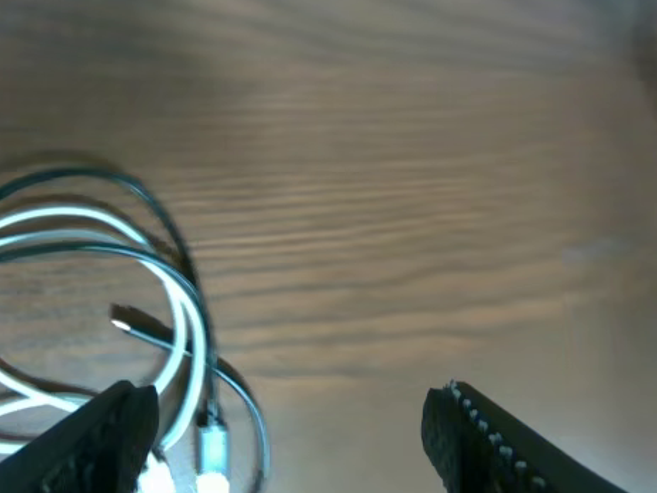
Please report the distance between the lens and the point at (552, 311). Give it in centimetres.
36.6 centimetres.

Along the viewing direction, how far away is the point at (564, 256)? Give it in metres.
0.377 metres.

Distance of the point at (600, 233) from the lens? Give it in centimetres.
40.3 centimetres.

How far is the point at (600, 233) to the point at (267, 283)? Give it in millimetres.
304 millimetres.

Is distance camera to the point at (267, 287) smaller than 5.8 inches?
No.

